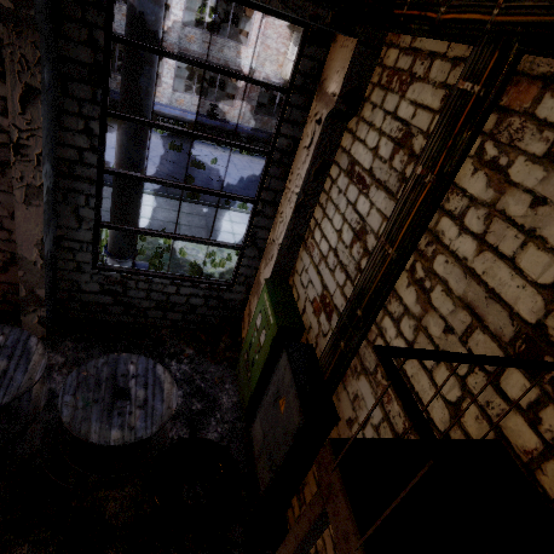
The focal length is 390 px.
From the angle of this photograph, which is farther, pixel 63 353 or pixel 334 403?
pixel 63 353

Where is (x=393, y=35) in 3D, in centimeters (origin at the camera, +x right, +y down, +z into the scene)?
(155, -322, 516)

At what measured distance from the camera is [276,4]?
4.87 m

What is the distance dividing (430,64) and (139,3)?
477cm

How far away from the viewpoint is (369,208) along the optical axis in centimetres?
513

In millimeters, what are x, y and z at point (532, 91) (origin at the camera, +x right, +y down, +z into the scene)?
(2007, -1459, 3048)

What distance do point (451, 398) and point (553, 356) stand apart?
0.99 m

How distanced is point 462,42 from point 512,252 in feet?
7.30

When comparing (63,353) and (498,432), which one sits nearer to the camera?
(498,432)

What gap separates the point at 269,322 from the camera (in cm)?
670

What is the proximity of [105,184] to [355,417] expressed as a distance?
13482 mm

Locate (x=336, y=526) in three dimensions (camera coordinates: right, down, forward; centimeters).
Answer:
(34, 143, 222)

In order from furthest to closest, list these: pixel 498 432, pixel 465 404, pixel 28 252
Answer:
1. pixel 28 252
2. pixel 465 404
3. pixel 498 432

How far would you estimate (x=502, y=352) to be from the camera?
2.98m

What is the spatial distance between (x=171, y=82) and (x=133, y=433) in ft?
75.3

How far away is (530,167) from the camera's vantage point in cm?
298

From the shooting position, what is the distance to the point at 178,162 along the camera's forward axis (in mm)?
19087

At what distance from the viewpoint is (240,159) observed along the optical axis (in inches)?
890

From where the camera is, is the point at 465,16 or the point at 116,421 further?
the point at 116,421

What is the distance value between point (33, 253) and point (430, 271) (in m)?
6.11

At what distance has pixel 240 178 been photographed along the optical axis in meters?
19.9

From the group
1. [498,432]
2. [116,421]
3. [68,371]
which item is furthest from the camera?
[68,371]

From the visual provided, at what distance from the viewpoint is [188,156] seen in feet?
66.1
